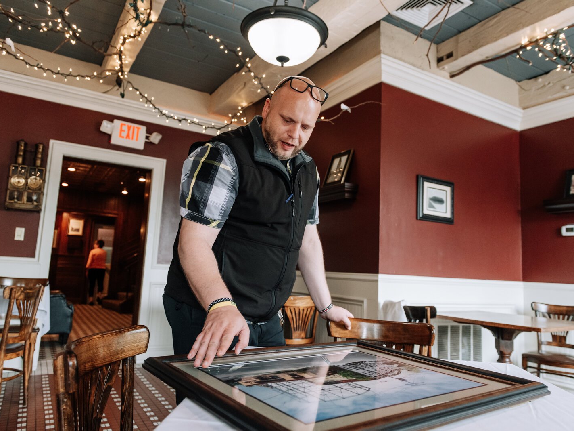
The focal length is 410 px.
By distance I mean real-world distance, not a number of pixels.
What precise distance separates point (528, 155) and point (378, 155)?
2.09m

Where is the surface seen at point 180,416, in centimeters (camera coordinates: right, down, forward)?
(-17, 32, 66)

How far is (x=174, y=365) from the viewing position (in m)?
0.83

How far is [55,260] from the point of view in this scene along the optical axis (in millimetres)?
10302

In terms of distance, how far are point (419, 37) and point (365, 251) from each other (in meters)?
2.03

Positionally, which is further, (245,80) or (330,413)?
(245,80)

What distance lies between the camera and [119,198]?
36.1 ft

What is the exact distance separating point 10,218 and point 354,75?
142 inches

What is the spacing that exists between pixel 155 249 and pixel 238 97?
1983mm

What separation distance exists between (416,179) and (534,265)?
1.75 metres

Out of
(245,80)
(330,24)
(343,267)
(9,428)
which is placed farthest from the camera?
(245,80)

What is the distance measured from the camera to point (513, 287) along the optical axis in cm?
425

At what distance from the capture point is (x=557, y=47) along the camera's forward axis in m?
3.61

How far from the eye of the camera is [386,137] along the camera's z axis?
352cm

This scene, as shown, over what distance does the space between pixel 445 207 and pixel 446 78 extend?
125 cm

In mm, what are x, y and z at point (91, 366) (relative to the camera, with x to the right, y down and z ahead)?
(-391, 301, 832)

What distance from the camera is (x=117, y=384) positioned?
358 centimetres

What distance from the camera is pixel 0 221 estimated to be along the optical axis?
4.07 m

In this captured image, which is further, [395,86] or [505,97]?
[505,97]

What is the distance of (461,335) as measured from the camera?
363 centimetres

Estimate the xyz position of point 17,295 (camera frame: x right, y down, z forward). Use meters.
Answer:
(-1.84, 0.55, 2.84)

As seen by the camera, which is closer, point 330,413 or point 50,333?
point 330,413

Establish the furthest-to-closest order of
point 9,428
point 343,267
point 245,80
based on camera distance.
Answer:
1. point 245,80
2. point 343,267
3. point 9,428
